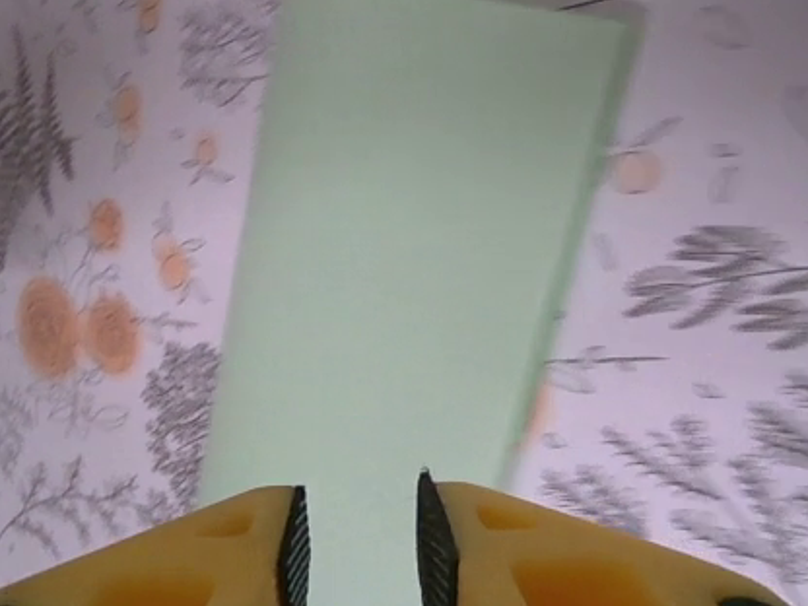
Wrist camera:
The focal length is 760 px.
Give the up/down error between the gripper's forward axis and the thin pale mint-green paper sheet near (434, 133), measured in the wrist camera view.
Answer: Up by 1.2 cm.
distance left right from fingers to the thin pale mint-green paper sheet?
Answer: Right by 2.0 cm.
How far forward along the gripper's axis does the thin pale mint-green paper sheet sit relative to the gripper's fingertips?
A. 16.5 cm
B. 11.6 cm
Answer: B. 11.6 cm
